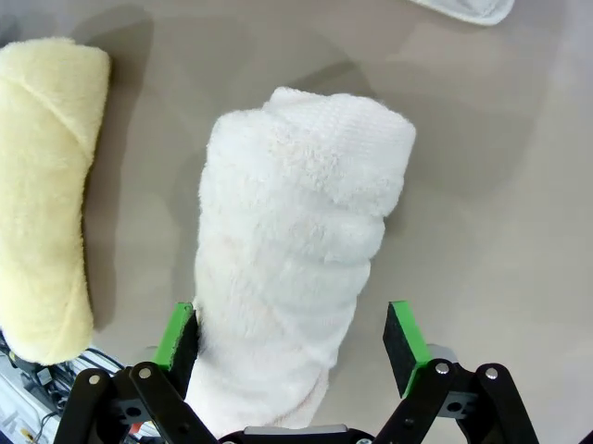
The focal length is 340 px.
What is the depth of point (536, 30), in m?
0.116
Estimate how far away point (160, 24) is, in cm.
15.2
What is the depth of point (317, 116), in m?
0.098
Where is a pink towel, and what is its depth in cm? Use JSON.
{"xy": [296, 251], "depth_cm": 10.9}
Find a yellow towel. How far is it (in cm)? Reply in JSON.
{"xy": [46, 194], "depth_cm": 14.4}
